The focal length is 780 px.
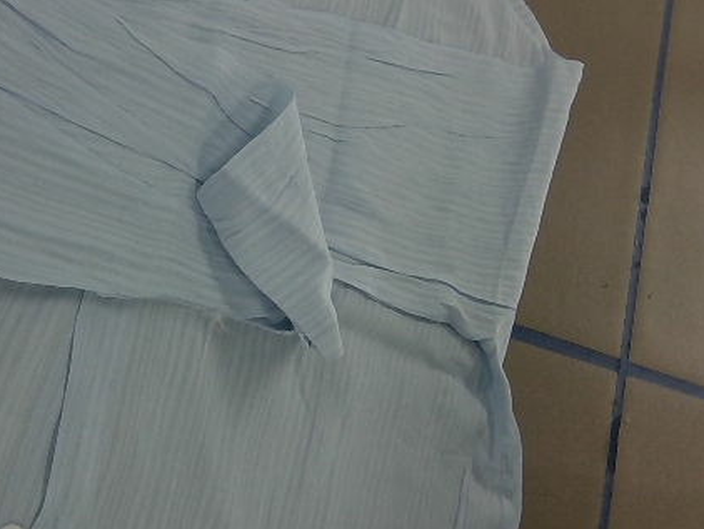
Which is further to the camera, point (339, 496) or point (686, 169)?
point (686, 169)

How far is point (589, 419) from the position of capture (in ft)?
1.824

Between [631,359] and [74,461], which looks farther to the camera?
[631,359]

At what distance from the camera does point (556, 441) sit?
53.3cm

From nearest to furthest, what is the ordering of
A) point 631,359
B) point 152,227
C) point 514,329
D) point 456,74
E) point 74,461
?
point 74,461
point 152,227
point 456,74
point 514,329
point 631,359

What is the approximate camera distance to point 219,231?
0.360 meters

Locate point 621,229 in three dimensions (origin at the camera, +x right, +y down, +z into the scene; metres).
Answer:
(0.196, -0.026, 0.587)

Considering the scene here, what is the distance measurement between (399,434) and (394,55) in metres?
0.215

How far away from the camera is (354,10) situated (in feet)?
1.406

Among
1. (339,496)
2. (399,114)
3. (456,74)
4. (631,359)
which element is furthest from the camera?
(631,359)

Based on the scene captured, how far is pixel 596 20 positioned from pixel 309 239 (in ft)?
1.076

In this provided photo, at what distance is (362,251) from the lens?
1.395 ft

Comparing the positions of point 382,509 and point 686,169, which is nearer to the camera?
point 382,509

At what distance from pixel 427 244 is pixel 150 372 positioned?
183 mm

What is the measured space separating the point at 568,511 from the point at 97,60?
1.364 feet

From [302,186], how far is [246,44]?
78 millimetres

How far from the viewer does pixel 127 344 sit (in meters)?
0.342

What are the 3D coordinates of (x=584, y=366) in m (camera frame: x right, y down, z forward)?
(0.160, 0.070, 0.555)

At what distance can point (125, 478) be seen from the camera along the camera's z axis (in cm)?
34.0

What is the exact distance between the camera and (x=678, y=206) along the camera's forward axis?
635 mm

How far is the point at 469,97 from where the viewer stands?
0.485 meters

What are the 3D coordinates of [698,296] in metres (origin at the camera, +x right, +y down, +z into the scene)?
(0.277, 0.025, 0.651)

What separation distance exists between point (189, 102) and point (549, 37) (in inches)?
11.34
